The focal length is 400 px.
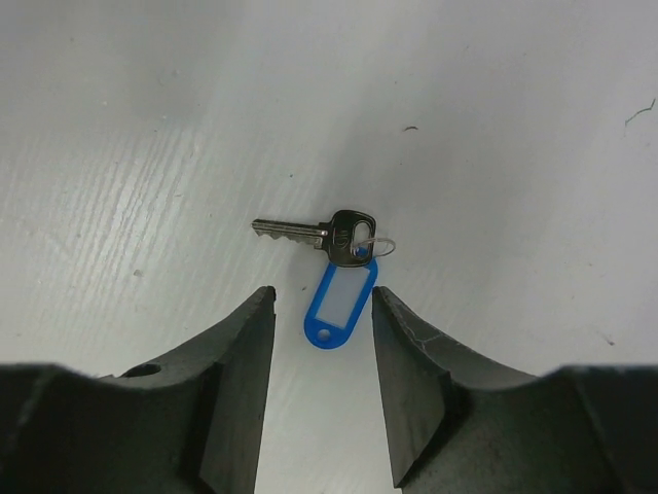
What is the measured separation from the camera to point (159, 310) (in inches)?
6.65

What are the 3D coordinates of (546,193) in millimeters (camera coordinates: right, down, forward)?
(99, -25, 181)

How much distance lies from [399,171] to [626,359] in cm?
15.6

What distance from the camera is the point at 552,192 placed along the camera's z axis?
0.182 metres

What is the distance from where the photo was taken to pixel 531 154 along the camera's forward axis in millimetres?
177

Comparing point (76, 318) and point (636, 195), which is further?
point (636, 195)

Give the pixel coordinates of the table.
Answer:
[494, 124]

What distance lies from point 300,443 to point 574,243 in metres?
0.160

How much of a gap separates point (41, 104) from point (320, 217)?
0.113 m

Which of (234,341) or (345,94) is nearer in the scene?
(234,341)

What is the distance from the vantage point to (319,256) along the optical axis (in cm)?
17.3

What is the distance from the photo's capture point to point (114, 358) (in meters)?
0.170

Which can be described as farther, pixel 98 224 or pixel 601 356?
pixel 601 356

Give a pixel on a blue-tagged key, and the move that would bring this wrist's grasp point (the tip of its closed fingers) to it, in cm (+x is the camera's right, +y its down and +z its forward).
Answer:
(327,230), offset (0.1, -2.5, 2.0)

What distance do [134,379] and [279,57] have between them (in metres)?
0.133

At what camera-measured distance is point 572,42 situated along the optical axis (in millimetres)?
170

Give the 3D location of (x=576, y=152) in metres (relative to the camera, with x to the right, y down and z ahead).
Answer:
(0.112, -0.043, 0.179)

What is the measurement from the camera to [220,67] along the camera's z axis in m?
0.154

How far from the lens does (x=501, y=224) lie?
0.595 ft
